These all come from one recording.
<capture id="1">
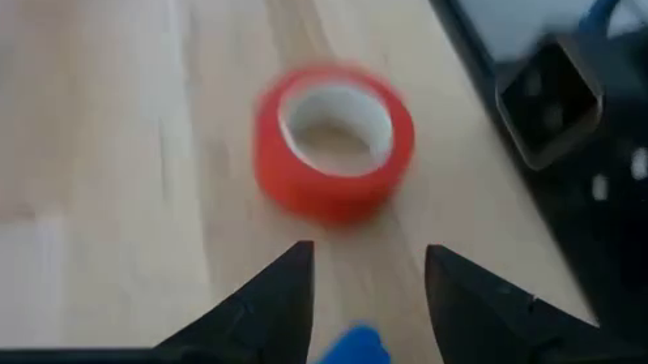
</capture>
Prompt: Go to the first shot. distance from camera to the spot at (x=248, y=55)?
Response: It's 204 mm away.

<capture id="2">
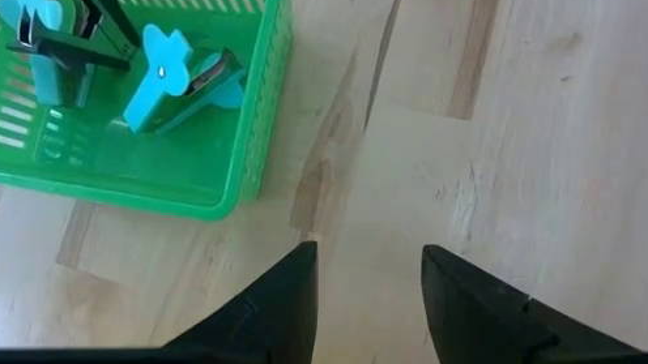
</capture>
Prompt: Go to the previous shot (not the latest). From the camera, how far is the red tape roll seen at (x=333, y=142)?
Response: 176 mm, roughly.

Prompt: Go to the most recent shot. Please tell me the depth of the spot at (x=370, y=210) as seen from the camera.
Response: 183 mm from the camera.

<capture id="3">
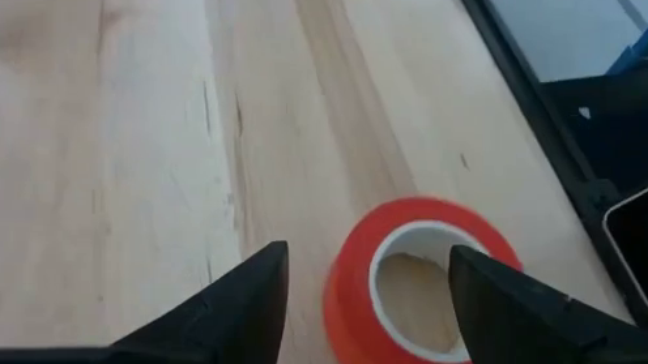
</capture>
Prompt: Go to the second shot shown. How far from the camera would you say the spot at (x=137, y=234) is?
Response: The camera is 202 mm from the spot at (x=137, y=234).

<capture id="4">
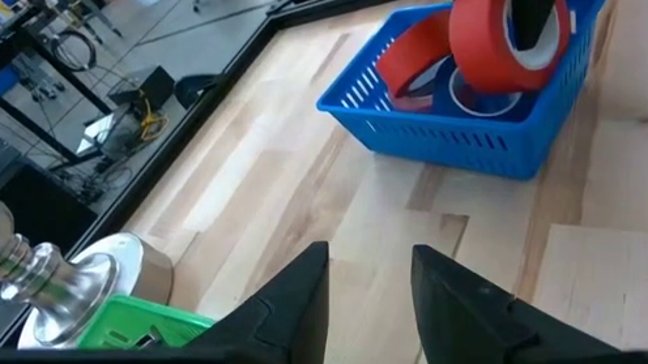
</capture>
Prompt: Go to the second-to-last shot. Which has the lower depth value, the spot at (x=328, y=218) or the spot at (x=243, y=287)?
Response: The spot at (x=243, y=287), by the look of it.

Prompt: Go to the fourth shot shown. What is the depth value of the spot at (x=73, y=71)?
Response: It's roughly 2661 mm from the lens.

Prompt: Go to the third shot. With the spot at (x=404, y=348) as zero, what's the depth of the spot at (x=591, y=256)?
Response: Around 56 mm deeper.

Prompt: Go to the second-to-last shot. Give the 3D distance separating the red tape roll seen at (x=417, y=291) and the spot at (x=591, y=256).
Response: About 81 mm.

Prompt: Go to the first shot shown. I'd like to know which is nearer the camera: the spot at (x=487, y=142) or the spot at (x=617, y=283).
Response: Looks like the spot at (x=617, y=283).

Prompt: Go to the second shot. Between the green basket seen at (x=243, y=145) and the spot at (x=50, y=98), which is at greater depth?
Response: The spot at (x=50, y=98) is further away.

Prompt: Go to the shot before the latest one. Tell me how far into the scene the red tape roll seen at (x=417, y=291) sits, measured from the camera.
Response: The depth is 152 mm.

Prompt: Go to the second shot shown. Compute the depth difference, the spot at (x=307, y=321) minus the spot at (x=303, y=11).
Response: Around -118 mm, I think.

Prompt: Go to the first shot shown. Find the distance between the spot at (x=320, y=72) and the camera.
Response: About 172 mm from the camera.

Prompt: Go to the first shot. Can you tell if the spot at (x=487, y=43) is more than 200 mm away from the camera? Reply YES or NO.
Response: YES

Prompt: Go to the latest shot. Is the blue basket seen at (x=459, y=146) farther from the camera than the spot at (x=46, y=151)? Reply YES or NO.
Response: NO

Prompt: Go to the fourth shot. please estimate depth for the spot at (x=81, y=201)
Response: I'd estimate 2211 mm.

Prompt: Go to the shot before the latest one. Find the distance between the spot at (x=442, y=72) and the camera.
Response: Roughly 214 mm from the viewpoint.

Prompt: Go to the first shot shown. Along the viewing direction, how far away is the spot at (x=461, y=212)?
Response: Depth: 180 mm.

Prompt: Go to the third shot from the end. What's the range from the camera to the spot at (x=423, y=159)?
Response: I'd say 183 mm.

